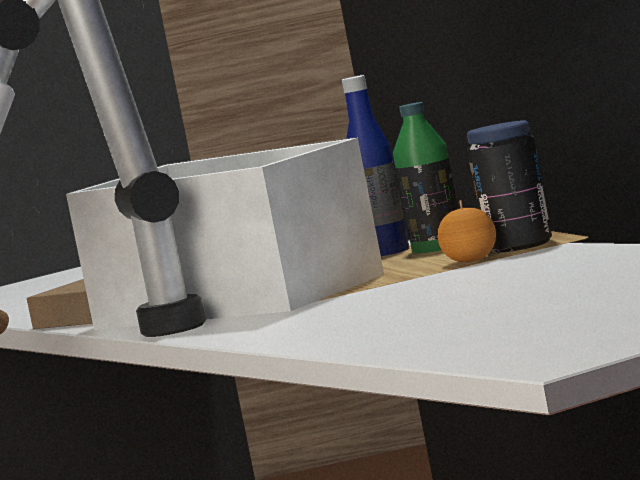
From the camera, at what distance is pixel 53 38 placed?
12.965 feet

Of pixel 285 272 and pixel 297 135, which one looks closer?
pixel 285 272

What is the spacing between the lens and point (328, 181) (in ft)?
10.217

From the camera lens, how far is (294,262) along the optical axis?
3044 mm

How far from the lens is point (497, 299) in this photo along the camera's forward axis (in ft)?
9.216

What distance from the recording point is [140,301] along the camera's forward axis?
3.154m

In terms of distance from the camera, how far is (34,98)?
3938 mm

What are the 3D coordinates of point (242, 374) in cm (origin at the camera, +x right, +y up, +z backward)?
(-8.3, -14.4, -280.5)

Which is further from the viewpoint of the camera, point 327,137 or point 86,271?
point 327,137

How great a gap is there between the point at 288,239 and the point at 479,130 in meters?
0.300

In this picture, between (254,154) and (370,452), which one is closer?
(254,154)

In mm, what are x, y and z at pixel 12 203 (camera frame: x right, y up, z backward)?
(-460, 55, -3923)

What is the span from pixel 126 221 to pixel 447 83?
95.5cm

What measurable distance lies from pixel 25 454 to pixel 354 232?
98.2 cm

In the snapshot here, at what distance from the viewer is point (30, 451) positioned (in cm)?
394.0

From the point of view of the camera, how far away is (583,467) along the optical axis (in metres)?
3.875

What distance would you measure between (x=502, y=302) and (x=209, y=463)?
137.8cm

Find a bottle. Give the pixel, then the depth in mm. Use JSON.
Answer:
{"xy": [423, 179], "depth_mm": 3305}
